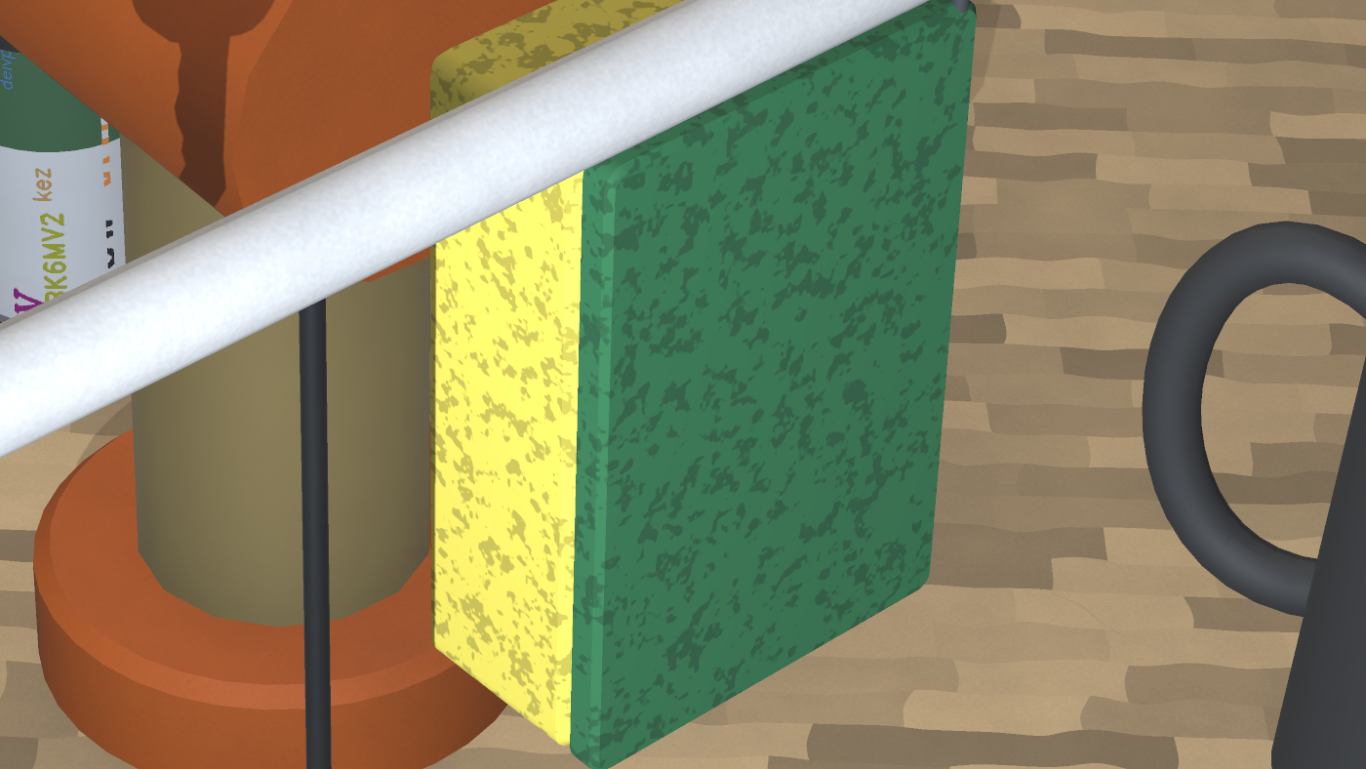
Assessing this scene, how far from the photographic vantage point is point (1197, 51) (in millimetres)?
1329

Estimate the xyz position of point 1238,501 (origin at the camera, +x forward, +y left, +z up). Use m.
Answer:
(1.159, -0.142, -0.030)

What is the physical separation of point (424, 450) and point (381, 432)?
0.025 metres

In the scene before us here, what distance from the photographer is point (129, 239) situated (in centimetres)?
101.3

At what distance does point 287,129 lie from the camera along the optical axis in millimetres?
940

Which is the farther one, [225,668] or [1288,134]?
[1288,134]

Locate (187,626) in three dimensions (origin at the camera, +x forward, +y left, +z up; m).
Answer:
(1.050, 0.114, -0.056)

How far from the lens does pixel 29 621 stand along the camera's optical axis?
110.3cm

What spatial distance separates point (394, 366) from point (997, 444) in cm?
21.2

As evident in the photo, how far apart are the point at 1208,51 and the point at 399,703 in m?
0.399

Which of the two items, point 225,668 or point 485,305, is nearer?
point 485,305

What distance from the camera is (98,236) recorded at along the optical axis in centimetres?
115.8

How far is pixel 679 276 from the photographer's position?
1.903ft

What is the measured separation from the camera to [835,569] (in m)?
0.637

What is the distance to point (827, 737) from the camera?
3.543ft

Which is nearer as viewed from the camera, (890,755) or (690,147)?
(690,147)

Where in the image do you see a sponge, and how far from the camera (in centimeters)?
(695, 381), 59.3 centimeters

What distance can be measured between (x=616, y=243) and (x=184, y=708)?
19.29 inches
